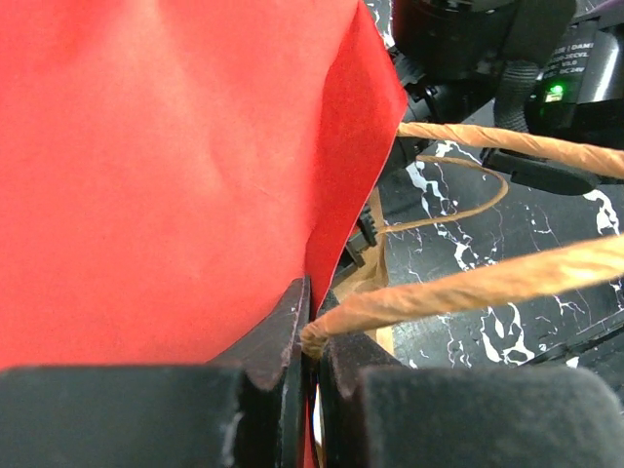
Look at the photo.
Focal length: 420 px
<question>Need depth of point (13, 34) from the camera.
[a] 0.35 m
[b] 0.18 m
[c] 0.25 m
[d] 0.49 m</question>
<answer>[b] 0.18 m</answer>
<question>Need depth of point (191, 237) from the camera.
[a] 0.17 m
[b] 0.33 m
[c] 0.09 m</question>
<answer>[a] 0.17 m</answer>
<question>Need depth of point (468, 208) from the camera.
[a] 0.54 m
[b] 0.35 m</question>
<answer>[b] 0.35 m</answer>
<question>Need depth of point (601, 116) from the camera.
[a] 0.60 m
[b] 0.33 m
[c] 0.18 m
[d] 0.10 m</question>
<answer>[c] 0.18 m</answer>
